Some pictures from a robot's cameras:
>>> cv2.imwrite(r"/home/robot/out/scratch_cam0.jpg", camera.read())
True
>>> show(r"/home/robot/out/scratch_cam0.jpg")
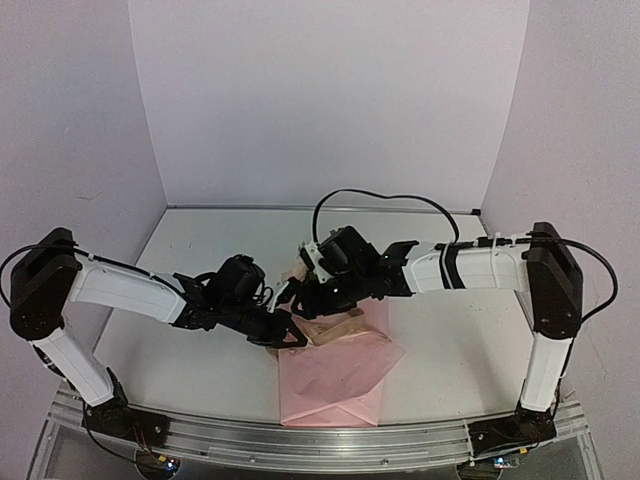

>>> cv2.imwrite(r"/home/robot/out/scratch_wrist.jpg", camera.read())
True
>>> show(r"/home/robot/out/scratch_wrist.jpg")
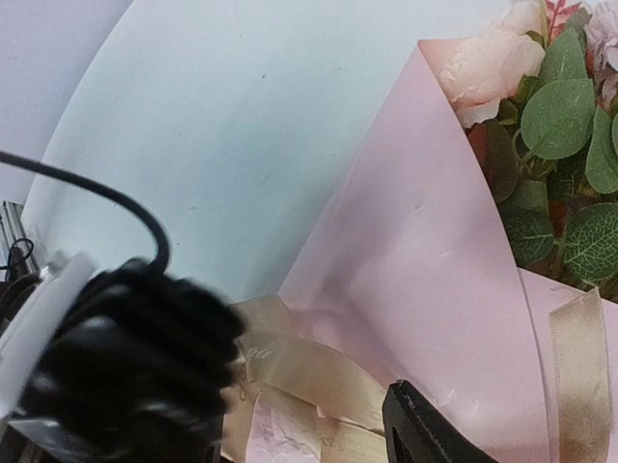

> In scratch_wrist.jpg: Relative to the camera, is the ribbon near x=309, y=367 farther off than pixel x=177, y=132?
no
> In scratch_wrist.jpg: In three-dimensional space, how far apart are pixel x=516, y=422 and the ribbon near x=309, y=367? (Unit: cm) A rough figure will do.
10cm
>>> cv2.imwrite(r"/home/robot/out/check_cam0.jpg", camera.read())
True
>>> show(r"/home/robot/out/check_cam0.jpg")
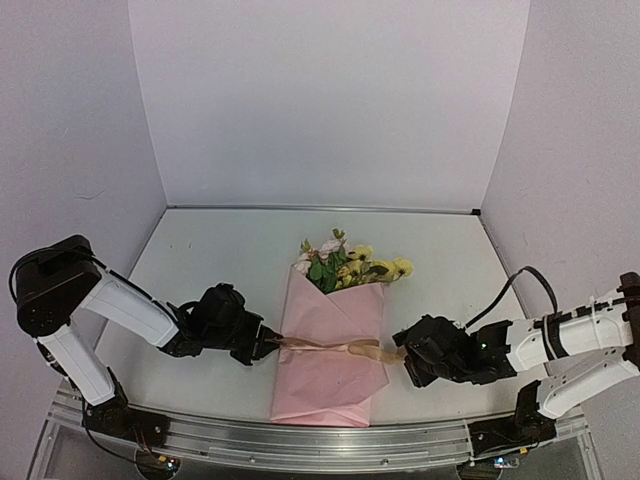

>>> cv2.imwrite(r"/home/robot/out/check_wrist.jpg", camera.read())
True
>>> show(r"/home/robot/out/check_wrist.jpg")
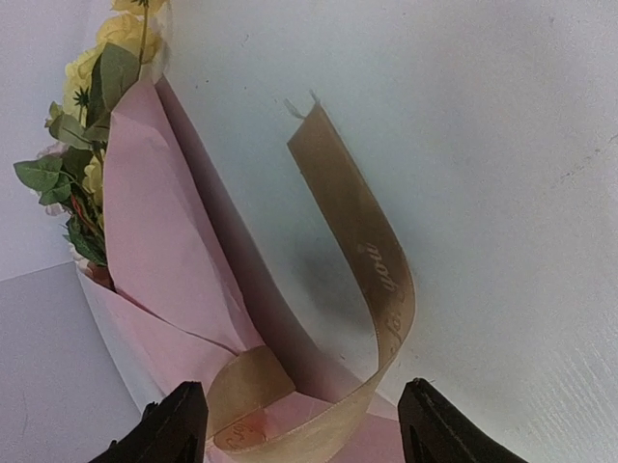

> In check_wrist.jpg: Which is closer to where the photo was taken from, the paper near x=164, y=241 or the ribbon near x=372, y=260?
the ribbon
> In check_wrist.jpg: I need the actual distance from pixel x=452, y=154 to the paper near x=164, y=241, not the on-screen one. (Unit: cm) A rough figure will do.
15cm
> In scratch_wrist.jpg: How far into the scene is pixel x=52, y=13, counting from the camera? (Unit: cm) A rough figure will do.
30cm
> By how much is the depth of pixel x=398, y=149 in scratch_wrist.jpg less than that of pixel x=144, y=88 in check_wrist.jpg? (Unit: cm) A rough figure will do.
5cm
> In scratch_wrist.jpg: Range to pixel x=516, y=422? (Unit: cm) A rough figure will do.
11cm
